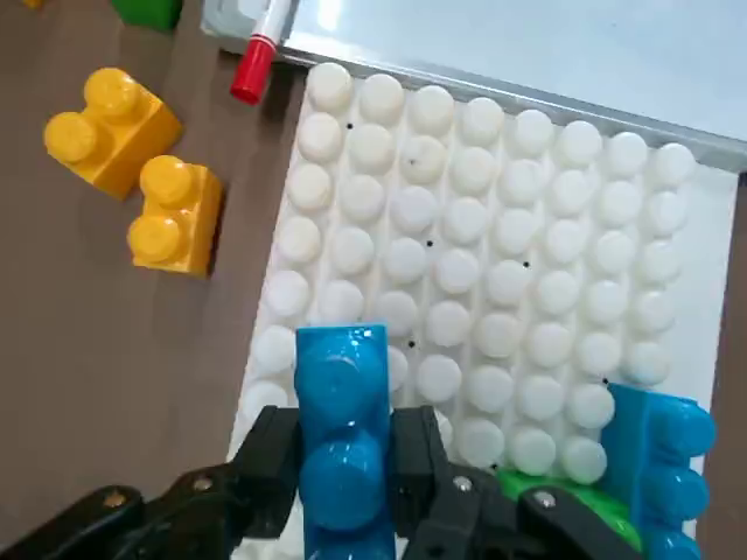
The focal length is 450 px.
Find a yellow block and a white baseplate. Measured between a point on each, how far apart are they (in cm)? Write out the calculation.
Yellow block: at (125, 127), depth ≈ 25.2 cm
White baseplate: at (532, 259), depth ≈ 27.4 cm
Offset across the image ≈ 24.8 cm
Depth offset = 27.4 − 25.2 = 2.2 cm
Straight-line distance = √(offset across the image² + depth offset²) = √(24.8² + 2.2²) = 24.9 cm
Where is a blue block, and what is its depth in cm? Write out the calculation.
Location: (341, 364)
Edges: (303, 444), (387, 441)
Span in the image = √((387 − 303)² + (444 − 441)²) = 84 px
True span ≈ 2.4 cm
Distance from the camera = focal length × true span / span in the image = 450 × 2.4 / 84 = 12.9 cm
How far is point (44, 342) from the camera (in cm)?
27.8
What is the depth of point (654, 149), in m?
0.288
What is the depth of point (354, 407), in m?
0.121
